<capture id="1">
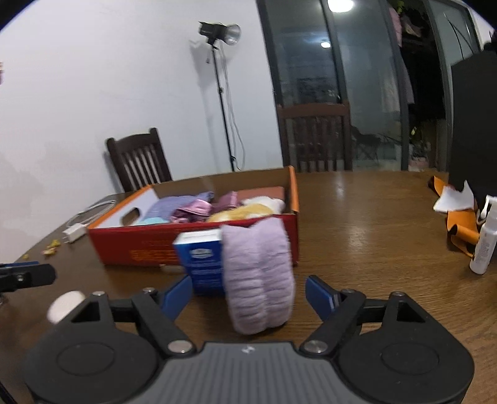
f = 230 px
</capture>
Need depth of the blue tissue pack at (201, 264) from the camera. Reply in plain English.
0.225m, roughly.
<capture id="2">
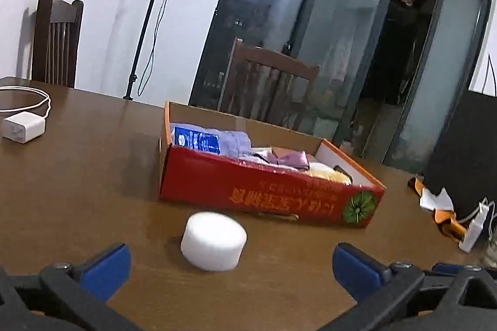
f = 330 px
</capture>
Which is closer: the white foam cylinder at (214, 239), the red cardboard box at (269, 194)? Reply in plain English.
The white foam cylinder, it seems.
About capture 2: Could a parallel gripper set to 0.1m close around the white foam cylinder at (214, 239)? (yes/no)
yes
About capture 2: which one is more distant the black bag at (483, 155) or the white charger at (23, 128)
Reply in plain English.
The farther one is the black bag.
